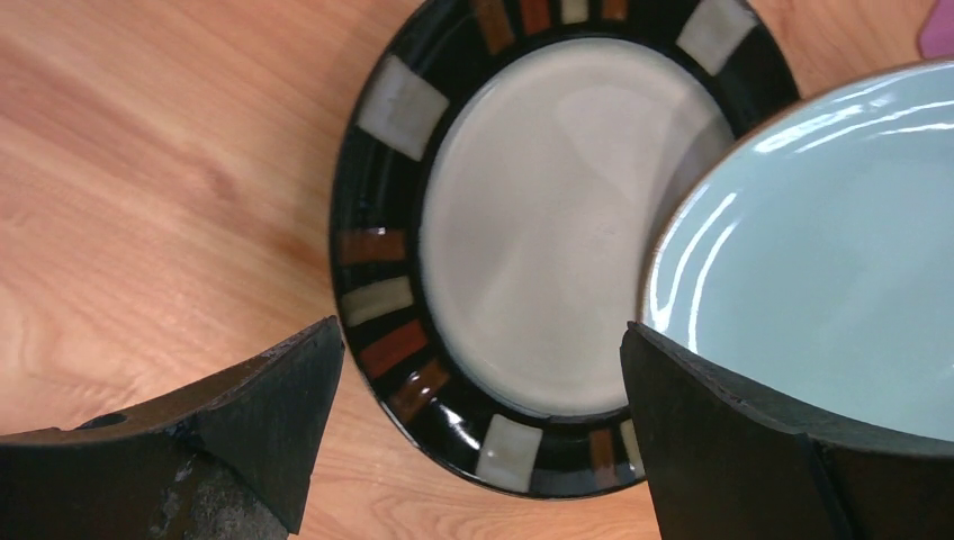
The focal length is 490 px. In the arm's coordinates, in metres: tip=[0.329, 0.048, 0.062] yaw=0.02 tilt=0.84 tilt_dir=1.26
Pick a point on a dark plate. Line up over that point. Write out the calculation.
Dark plate: pixel (541, 458)
Going straight down, the gripper lands at: (445, 308)
Error right in the image ≈ 0.040 m
Error up in the image ≈ -0.065 m
Image right, in the arm's axes = (cos(yaw), sin(yaw)) = (cos(0.02), sin(0.02)) = (1.000, 0.020)
Image up, in the arm's axes = (-sin(yaw), cos(yaw)) = (-0.020, 1.000)
Move = error right · image right + error up · image up = 0.040 · (1.000, 0.020) + (-0.065) · (-0.020, 1.000) = (0.041, -0.064) m
Goal = tip + move = (0.329, 0.048) + (0.041, -0.064) = (0.370, -0.016) m
Length of the move = √(0.041² + (-0.064)²) = 0.076 m
Already lined up (within 0.02 m)? 0.076 ≥ 0.02, so no
